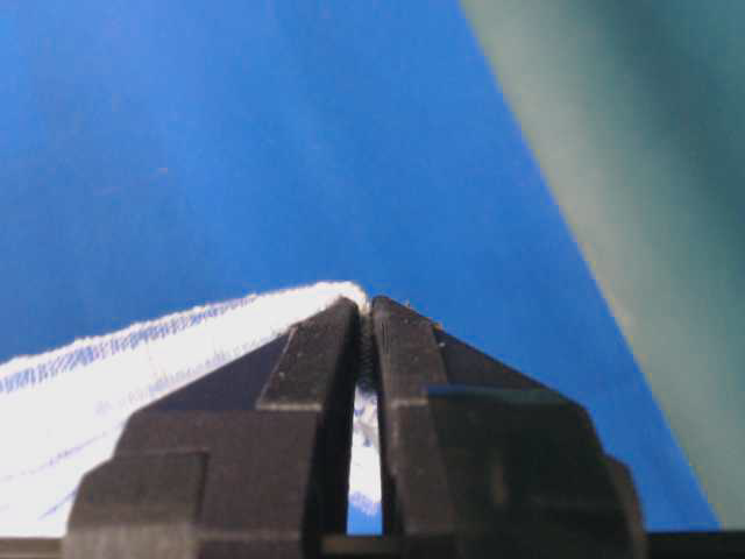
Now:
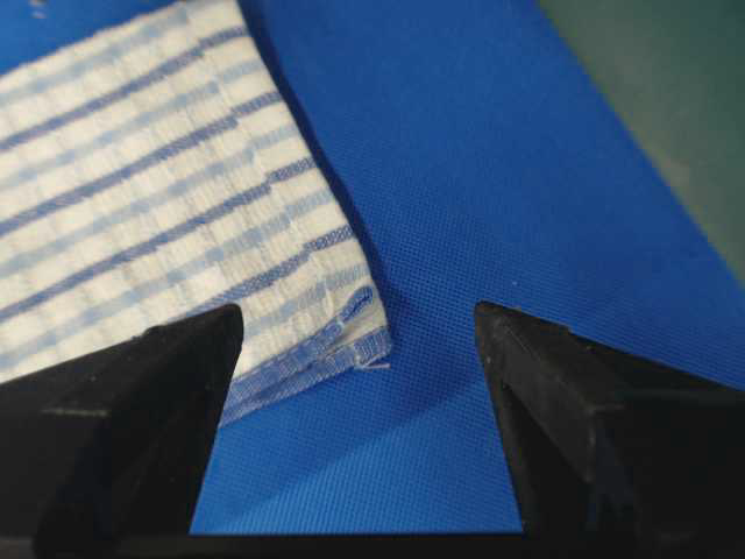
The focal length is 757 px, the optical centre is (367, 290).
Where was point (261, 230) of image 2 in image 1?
hidden
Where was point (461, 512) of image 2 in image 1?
out of view
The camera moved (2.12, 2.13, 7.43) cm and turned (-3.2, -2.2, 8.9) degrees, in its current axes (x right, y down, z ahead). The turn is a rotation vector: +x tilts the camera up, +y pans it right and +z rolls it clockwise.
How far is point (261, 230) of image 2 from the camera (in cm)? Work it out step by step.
In image 1: hidden, so can't triangulate
Estimated depth ~ 23.2 cm
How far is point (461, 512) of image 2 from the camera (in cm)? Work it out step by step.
In image 1: out of view, so can't triangulate
Estimated depth ~ 20.9 cm
